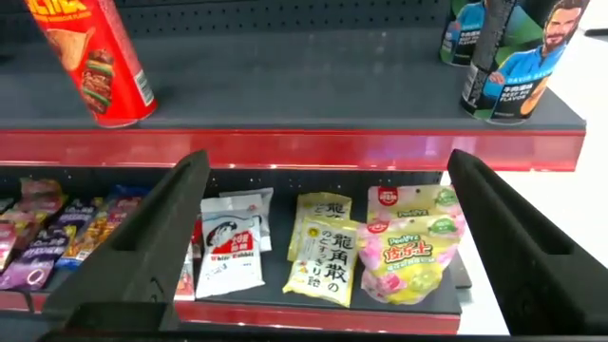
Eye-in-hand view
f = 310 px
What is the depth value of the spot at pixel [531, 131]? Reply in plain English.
About 299 mm.
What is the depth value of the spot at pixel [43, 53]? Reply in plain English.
About 549 mm.
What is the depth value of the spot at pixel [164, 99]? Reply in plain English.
About 374 mm.
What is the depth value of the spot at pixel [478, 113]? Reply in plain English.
About 308 mm.
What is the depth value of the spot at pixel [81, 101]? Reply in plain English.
About 391 mm.
